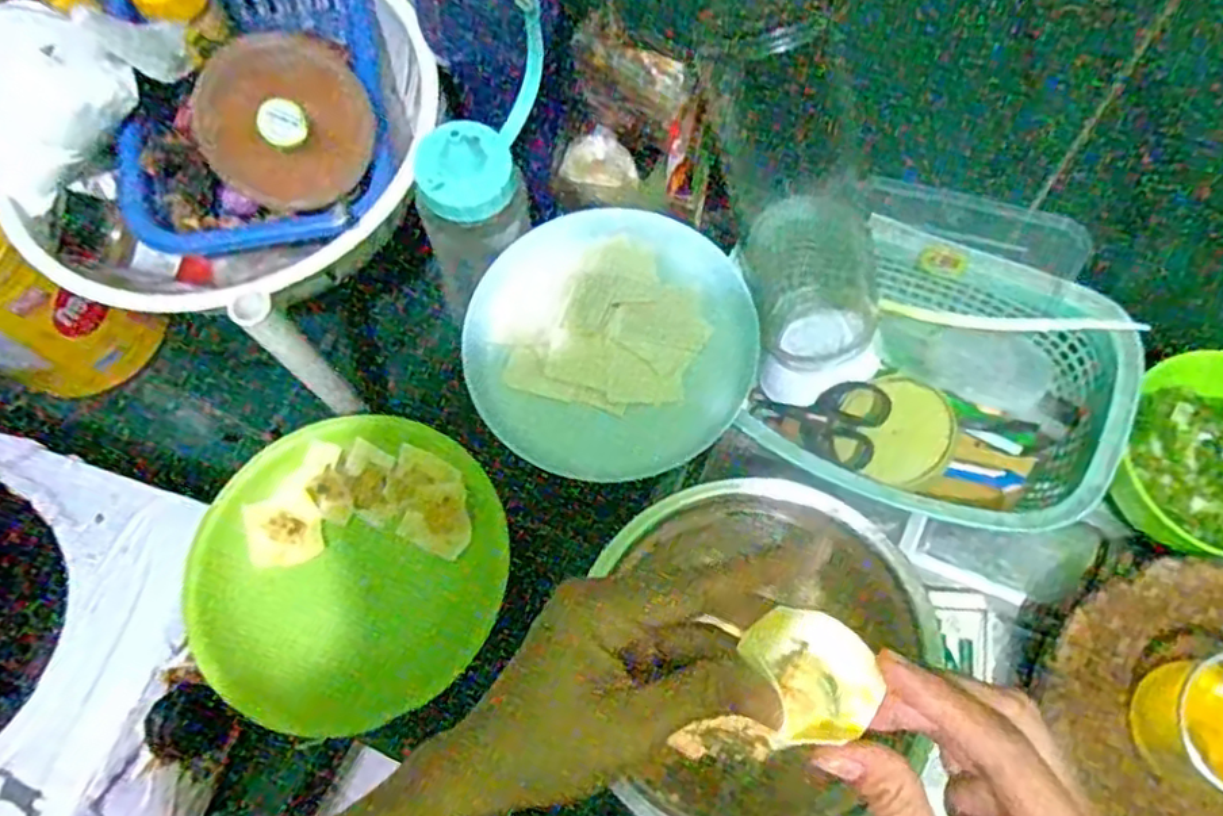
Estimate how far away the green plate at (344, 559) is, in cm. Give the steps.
Endpoints: (183, 574), (509, 574)
Real size ≈ 21.6 cm
Size in pixels = 509 - 183 = 326 px
Focal length ≈ 810 px
Depth = focal length * real size / size in pixels = 810 * 21.6 / 326 = 53.7 cm
